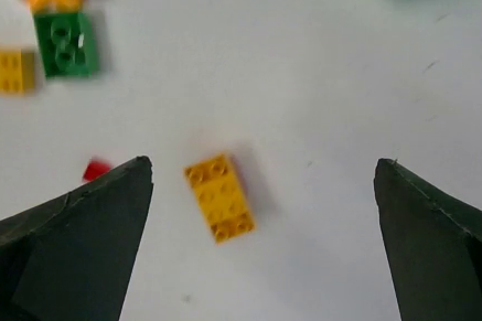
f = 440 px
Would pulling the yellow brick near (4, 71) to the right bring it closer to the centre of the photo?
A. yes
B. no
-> A
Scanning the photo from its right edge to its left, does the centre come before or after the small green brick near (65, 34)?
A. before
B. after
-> A
